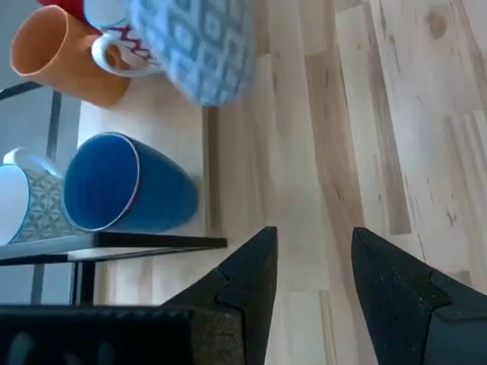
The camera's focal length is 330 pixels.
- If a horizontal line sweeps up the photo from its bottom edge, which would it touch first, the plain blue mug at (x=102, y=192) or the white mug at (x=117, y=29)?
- The plain blue mug
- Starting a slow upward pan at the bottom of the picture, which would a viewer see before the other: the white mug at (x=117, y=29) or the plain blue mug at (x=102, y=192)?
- The plain blue mug
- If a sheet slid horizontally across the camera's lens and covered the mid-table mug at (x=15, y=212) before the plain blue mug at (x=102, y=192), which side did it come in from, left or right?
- Left
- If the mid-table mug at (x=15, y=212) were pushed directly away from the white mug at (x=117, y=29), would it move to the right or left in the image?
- Left
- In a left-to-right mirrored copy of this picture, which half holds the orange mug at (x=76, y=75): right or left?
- Right
